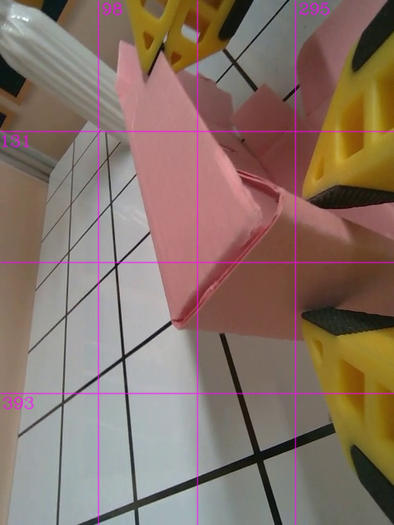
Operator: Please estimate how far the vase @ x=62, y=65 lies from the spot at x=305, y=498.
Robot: ~381 mm
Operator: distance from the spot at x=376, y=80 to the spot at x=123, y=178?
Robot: ~363 mm
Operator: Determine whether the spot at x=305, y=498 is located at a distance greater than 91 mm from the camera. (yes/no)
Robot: yes
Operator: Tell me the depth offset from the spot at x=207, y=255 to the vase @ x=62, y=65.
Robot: ~234 mm
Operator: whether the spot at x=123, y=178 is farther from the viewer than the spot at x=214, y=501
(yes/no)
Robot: yes
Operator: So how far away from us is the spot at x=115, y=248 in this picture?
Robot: ~341 mm
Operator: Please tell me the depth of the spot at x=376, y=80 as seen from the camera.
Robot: ~57 mm
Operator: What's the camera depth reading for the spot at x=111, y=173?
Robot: ~423 mm
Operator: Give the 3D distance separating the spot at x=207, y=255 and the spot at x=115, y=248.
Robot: ~282 mm
